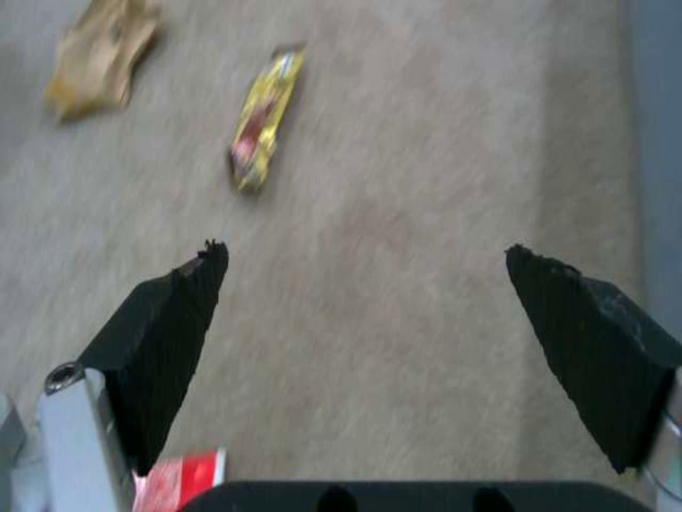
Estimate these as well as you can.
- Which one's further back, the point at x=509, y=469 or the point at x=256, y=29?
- The point at x=256, y=29.
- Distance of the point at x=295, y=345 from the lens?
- It's about 33.6 centimeters away.
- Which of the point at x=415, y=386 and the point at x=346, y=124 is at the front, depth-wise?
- The nearer one is the point at x=415, y=386.
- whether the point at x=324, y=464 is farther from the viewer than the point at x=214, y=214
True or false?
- false
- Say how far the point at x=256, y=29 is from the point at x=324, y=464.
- 47.8 centimeters
